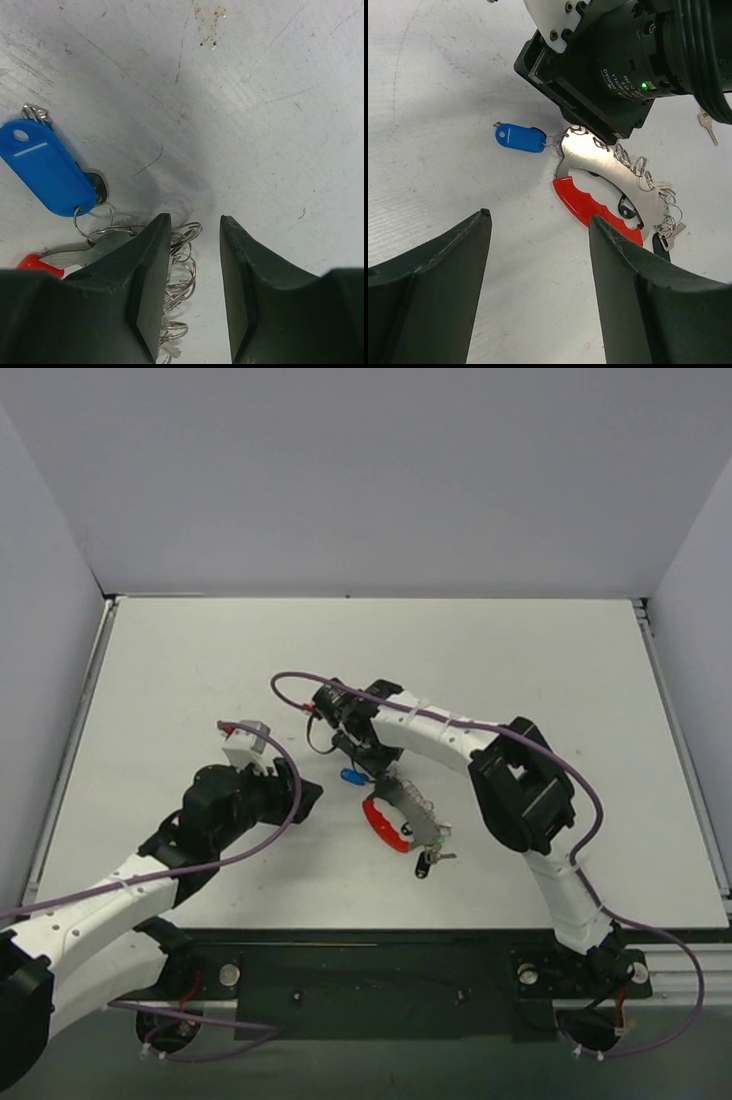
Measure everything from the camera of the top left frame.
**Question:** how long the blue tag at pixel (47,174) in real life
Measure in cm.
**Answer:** 4.9 centimetres

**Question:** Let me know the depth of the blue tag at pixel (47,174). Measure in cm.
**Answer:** 11.9 centimetres

